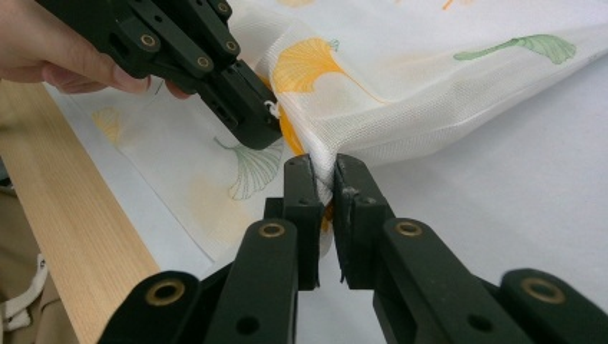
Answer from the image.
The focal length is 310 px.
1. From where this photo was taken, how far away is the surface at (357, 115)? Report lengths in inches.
I'd say 4.8 inches.
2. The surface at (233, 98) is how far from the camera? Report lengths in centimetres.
Close to 14.2 centimetres.
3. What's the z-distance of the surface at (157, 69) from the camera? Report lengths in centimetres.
The camera is 12.3 centimetres from the surface at (157, 69).
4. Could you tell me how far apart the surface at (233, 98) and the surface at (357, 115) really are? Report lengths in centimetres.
Around 5.8 centimetres, point to point.
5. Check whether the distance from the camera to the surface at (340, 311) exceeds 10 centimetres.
Yes.
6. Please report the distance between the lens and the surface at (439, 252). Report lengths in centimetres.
Approximately 6.2 centimetres.
